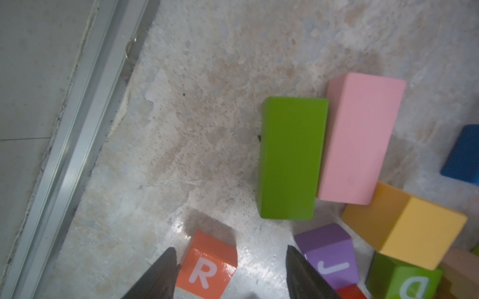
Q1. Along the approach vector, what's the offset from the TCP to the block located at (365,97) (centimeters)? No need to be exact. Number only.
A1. 2

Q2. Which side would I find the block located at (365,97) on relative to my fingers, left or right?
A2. right

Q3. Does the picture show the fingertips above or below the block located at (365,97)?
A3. below

